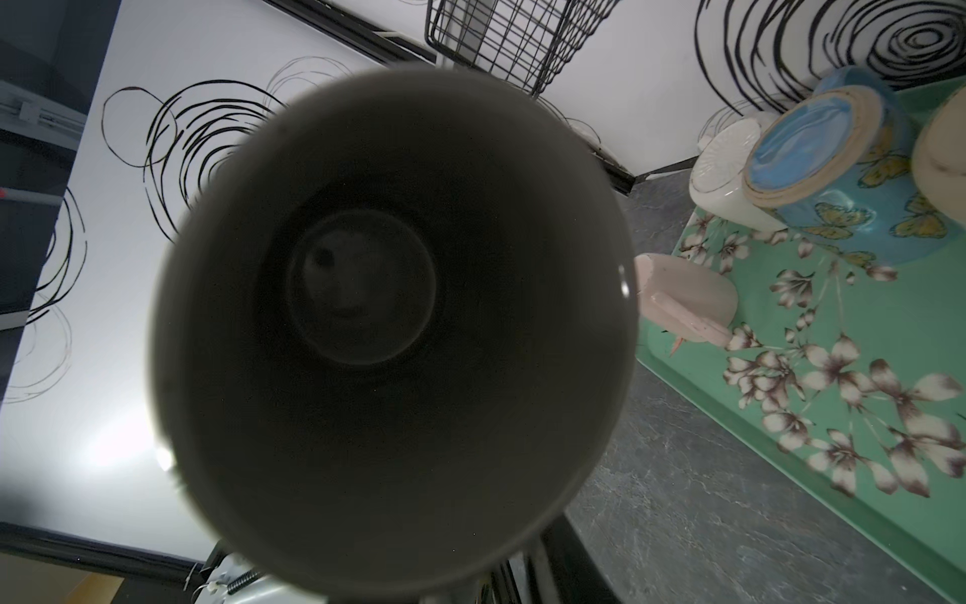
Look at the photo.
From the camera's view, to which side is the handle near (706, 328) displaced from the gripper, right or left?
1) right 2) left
1) right
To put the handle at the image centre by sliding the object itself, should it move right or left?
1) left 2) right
1) left
